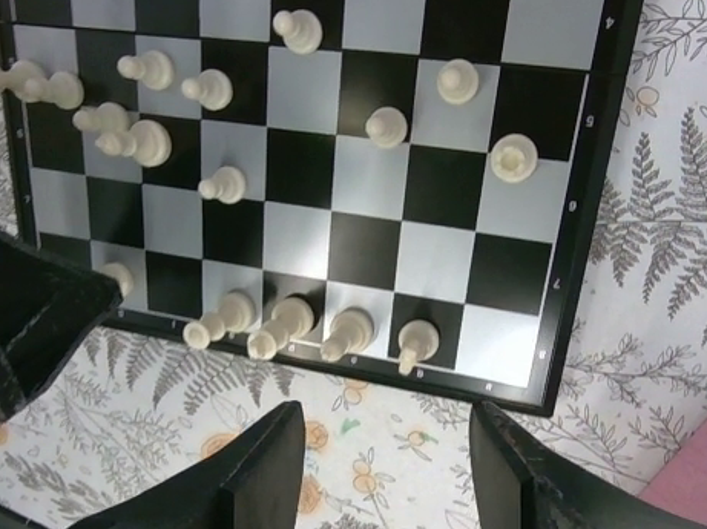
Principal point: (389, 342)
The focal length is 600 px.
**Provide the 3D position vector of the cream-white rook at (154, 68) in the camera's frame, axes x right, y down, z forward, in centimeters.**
(-9.9, -11.6, 25.2)

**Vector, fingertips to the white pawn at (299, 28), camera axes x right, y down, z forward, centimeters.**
(-3.2, -13.9, 7.8)

